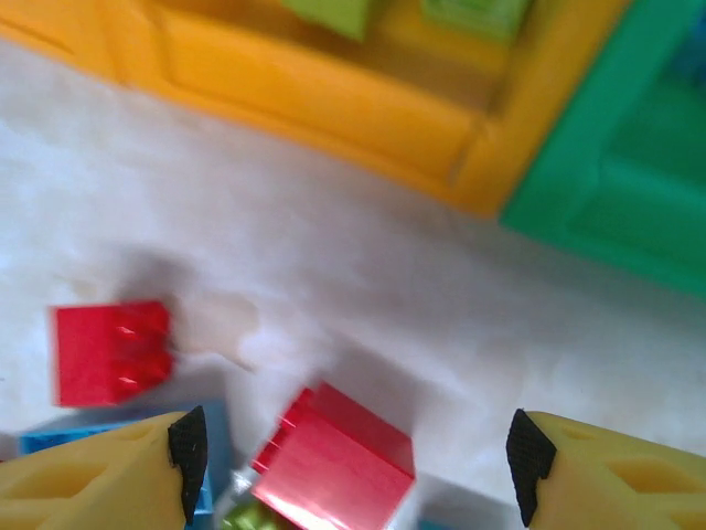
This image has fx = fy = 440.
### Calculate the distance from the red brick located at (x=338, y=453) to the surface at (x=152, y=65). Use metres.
around 0.124 metres

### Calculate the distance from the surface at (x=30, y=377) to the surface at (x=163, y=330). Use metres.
around 0.063 metres

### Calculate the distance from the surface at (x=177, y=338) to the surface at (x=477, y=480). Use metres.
around 0.121 metres

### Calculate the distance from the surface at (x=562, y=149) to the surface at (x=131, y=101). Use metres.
around 0.155 metres

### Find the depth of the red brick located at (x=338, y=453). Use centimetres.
around 12.6 centimetres

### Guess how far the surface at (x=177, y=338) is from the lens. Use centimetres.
around 16.4 centimetres

